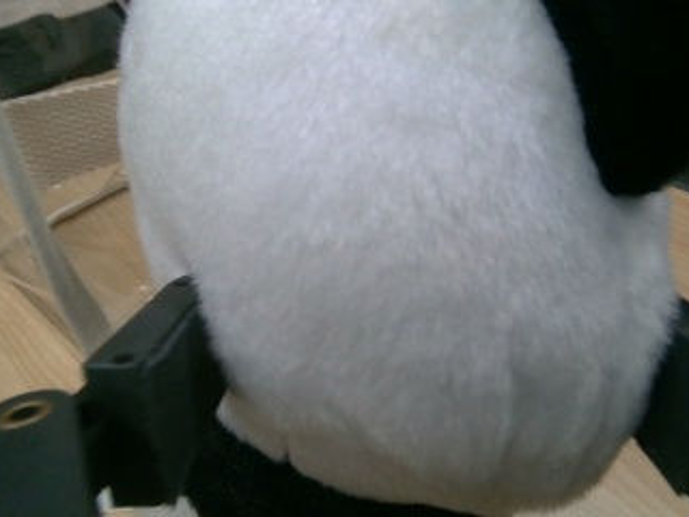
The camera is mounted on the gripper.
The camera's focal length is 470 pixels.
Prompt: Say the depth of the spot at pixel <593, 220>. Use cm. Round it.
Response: 6 cm

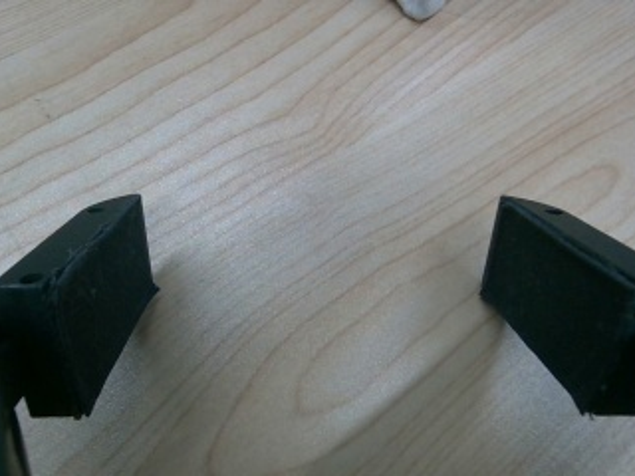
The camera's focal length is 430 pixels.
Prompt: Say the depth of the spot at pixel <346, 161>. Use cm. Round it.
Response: 12 cm

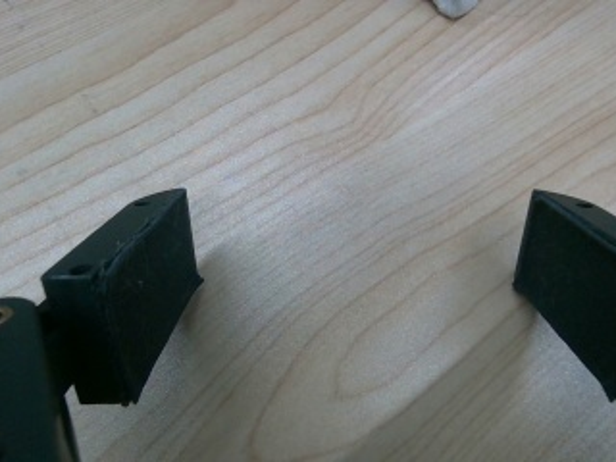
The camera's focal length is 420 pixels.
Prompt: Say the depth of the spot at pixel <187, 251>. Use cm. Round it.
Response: 9 cm

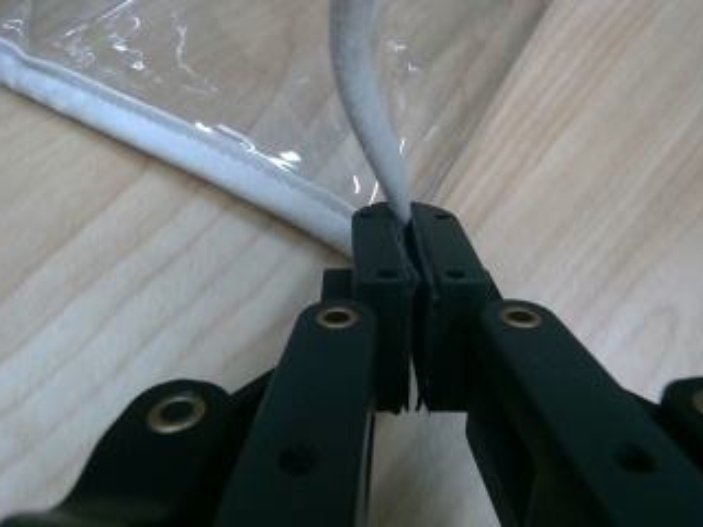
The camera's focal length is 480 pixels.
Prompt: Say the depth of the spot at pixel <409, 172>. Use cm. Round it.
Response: 13 cm

